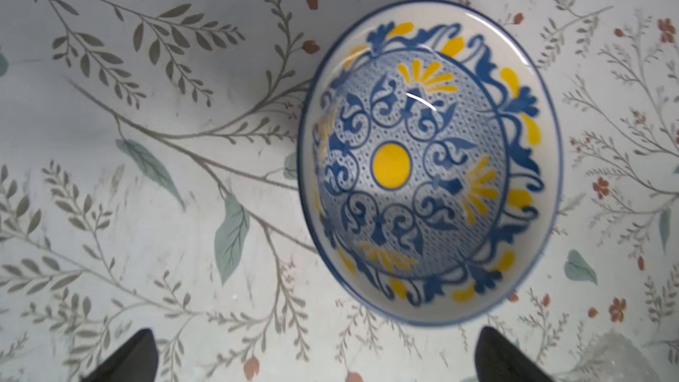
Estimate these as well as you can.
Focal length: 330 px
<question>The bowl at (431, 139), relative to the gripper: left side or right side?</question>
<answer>right</answer>
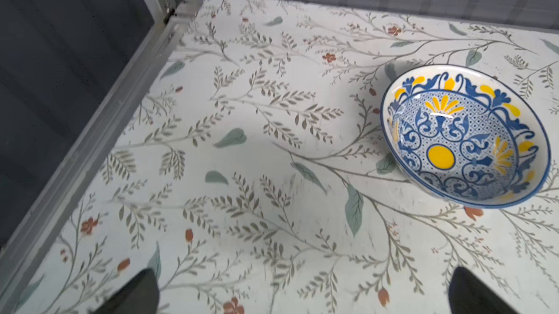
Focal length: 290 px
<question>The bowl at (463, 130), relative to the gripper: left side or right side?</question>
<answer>right</answer>
